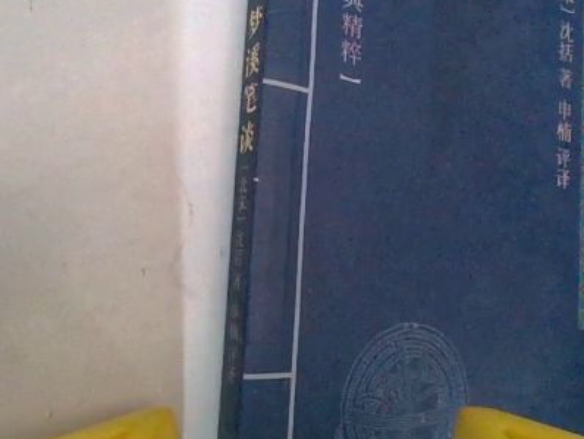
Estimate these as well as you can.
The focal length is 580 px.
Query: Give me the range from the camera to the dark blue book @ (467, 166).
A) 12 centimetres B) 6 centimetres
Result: A
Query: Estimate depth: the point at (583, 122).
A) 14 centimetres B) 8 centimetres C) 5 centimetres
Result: A
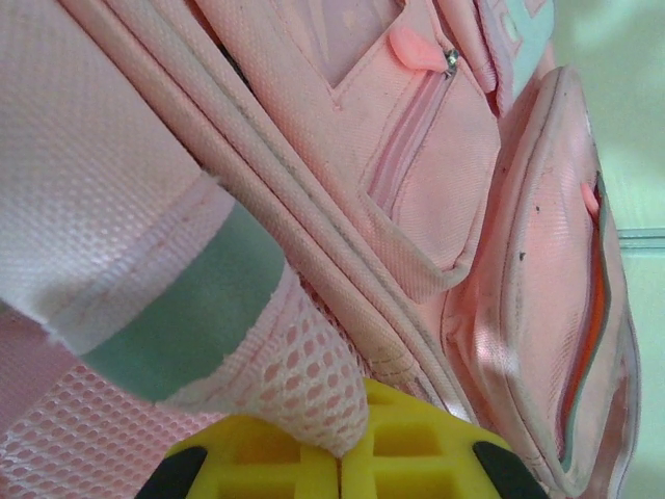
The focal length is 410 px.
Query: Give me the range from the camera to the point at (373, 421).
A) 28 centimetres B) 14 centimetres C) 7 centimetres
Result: C
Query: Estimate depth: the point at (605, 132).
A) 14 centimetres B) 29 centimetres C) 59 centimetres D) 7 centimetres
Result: C
